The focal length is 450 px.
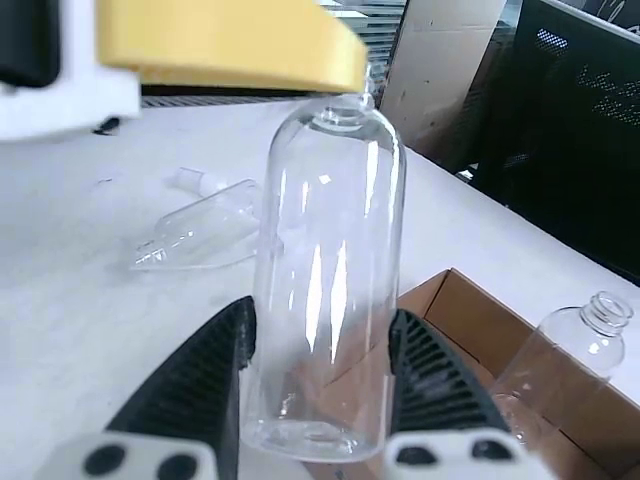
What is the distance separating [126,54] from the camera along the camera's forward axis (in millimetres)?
68

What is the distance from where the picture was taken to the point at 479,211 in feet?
1.708

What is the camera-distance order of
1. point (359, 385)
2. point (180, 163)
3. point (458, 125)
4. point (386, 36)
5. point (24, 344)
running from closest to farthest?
1. point (359, 385)
2. point (24, 344)
3. point (180, 163)
4. point (386, 36)
5. point (458, 125)

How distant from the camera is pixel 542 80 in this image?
600mm

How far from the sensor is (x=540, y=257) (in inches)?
18.71

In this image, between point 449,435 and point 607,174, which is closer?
point 449,435

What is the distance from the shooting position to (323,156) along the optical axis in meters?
0.130

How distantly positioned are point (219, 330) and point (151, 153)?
37.4 centimetres

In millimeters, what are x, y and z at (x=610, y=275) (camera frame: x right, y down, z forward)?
(297, 37, 477)

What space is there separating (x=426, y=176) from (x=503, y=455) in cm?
50.1

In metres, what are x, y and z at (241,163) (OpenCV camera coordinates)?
(-0.091, -0.081, 0.475)

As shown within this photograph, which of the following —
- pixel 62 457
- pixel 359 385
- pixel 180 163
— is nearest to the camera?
pixel 62 457

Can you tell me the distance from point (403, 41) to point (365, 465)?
128.4 centimetres

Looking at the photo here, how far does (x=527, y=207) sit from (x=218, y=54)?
71.4 cm

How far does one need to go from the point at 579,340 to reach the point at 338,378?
0.539ft

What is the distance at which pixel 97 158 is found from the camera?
41.7 centimetres

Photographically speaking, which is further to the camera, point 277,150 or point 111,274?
point 111,274

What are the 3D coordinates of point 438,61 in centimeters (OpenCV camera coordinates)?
(35.6, -57.6, 145.8)

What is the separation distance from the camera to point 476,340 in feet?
1.090

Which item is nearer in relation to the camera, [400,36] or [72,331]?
[72,331]

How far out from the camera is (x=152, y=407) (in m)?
0.091

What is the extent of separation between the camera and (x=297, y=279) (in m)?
0.130

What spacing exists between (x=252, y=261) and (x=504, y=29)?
63.58 inches
